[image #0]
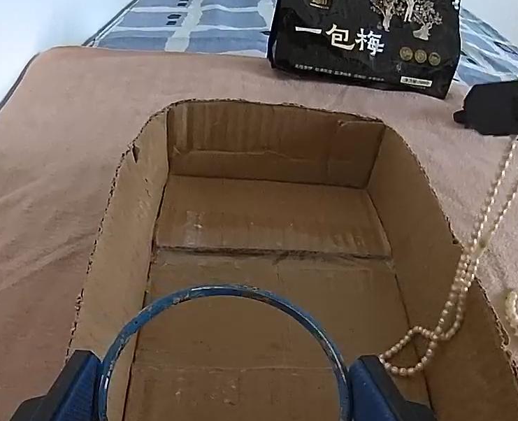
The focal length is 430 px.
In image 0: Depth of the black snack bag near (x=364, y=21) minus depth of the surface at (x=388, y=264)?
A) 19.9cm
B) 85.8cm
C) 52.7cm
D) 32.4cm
A

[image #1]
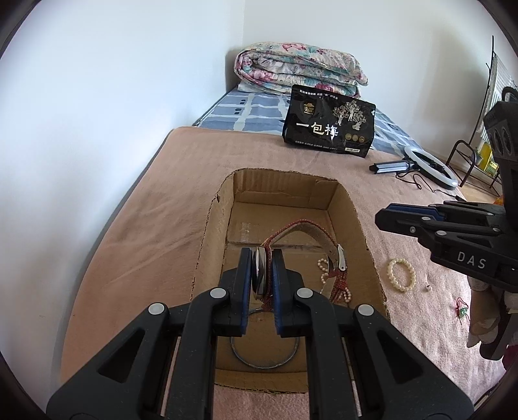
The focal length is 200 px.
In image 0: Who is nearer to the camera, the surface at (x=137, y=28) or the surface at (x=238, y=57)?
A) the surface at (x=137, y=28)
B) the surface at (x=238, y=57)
B

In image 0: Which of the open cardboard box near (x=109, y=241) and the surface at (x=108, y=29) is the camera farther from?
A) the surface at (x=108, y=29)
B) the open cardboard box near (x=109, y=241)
A

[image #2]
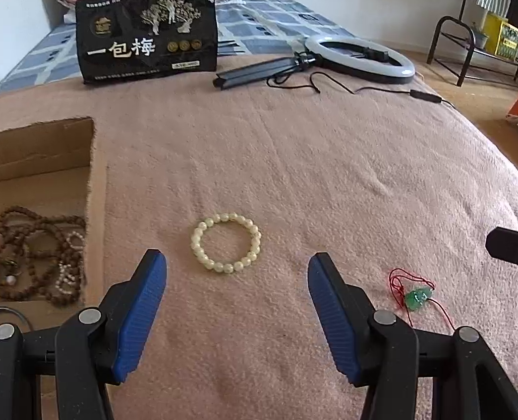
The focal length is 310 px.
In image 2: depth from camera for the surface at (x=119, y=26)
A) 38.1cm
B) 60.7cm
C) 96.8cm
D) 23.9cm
A

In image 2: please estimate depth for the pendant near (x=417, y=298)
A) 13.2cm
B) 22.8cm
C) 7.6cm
B

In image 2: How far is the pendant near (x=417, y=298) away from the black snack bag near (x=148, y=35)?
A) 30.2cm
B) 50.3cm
B

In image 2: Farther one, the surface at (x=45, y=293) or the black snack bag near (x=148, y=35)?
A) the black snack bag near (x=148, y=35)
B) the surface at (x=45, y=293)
A

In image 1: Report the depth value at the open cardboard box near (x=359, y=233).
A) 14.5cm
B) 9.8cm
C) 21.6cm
C

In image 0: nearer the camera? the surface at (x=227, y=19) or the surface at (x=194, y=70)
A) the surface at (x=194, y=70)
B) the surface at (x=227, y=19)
A

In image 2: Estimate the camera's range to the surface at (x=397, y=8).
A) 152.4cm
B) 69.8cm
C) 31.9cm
A

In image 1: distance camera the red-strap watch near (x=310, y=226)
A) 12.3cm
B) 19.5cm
A

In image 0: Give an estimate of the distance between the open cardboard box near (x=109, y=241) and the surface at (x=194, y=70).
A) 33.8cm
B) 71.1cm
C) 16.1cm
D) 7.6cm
A

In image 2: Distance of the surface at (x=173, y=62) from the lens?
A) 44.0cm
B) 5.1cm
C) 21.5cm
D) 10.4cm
A

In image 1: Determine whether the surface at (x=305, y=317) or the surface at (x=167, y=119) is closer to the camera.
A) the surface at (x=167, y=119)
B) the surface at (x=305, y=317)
B

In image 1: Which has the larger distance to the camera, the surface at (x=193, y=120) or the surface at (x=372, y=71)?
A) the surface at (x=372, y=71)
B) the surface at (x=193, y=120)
A

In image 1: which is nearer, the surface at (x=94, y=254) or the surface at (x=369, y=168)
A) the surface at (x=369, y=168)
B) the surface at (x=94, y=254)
B

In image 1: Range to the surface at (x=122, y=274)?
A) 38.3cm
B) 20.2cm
B

